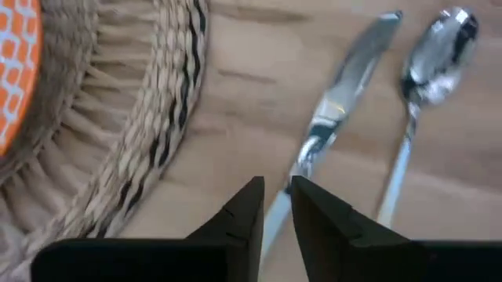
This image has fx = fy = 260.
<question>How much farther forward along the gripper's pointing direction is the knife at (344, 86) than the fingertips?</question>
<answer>Roughly 0.051 meters</answer>
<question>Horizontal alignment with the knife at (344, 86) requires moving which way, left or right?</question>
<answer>Right</answer>
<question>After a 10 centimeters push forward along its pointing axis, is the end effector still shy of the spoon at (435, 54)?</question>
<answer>No</answer>
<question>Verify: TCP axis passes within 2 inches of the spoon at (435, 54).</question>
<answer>No</answer>
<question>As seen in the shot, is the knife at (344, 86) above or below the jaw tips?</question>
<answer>Above</answer>
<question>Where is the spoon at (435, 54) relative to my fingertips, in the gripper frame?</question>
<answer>Right 0.096 meters, up 0.052 meters, forward 0.061 meters</answer>
